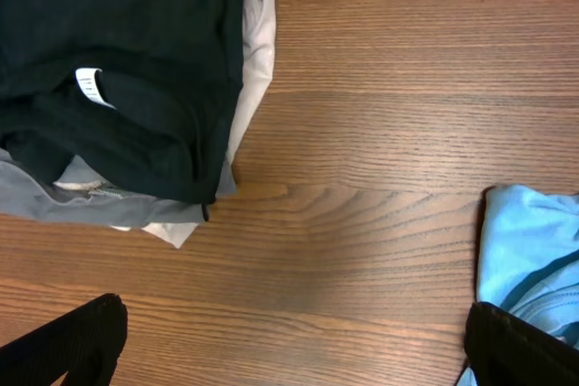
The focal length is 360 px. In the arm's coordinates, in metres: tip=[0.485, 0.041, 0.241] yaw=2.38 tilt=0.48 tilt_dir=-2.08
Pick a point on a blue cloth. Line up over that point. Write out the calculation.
Blue cloth: at (565, 260)
Going straight down, the gripper lands at: (329, 226)
Gap right in the picture ≈ 0.195 m
Gap up in the picture ≈ -0.022 m
Picture right, in the arm's axes = (cos(yaw), sin(yaw)) = (cos(2.38), sin(2.38)) = (-0.724, 0.690)
Picture up, in the arm's axes = (-sin(yaw), cos(yaw)) = (-0.690, -0.724)
Move = gap right × picture right + gap up × picture up = 0.195 × (-0.724, 0.690) + (-0.022) × (-0.690, -0.724) = (-0.126, 0.150) m
Target = tip + move = (0.485, 0.041) + (-0.126, 0.150) = (0.359, 0.191) m
Distance to move = √((-0.126)² + 0.150²) = 0.196 m
Lined up already (within 0.02 m)? 0.196 ≥ 0.02, so no
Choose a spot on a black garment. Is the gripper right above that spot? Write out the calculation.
Black garment: at (160, 36)
Going straight down, the gripper lands at: (329, 226)
Gap right in the picture ≈ -0.116 m
Gap up in the picture ≈ 0.139 m
Picture right, in the arm's axes = (cos(yaw), sin(yaw)) = (cos(2.38), sin(2.38)) = (-0.724, 0.690)
Picture up, in the arm's axes = (-sin(yaw), cos(yaw)) = (-0.690, -0.724)
Move = gap right × picture right + gap up × picture up = -0.116 × (-0.724, 0.690) + 0.139 × (-0.690, -0.724) = (-0.012, -0.181) m
Target = tip + move = (0.485, 0.041) + (-0.012, -0.181) = (0.473, -0.140) m
Distance to move = √((-0.012)² + (-0.181)²) = 0.181 m
Lined up (within 0.02 m)? 0.181 ≥ 0.02, so no
